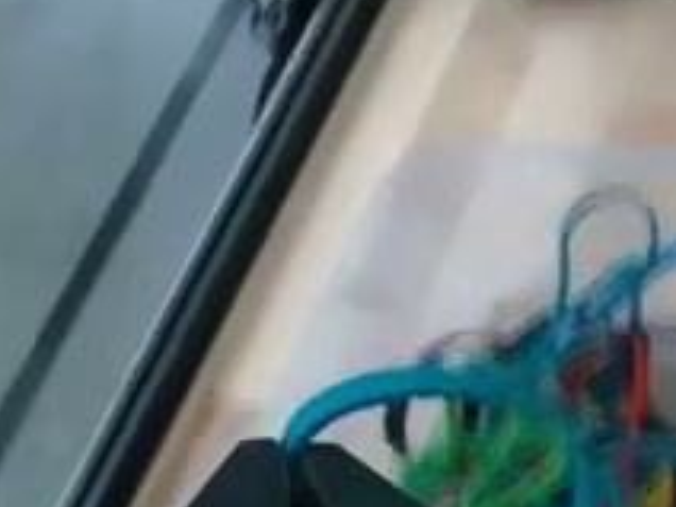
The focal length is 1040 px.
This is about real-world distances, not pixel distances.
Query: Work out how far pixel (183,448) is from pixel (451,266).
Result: Straight line: 13.9 cm.
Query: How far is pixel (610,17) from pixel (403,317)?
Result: Somewhere around 16.2 cm.
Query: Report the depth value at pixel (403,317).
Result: Estimated at 43.4 cm.
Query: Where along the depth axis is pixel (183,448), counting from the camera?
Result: Roughly 44.6 cm from the viewpoint.
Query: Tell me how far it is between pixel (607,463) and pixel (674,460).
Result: Roughly 1.9 cm in a straight line.
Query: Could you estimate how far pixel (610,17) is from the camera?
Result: It's about 47.4 cm away.
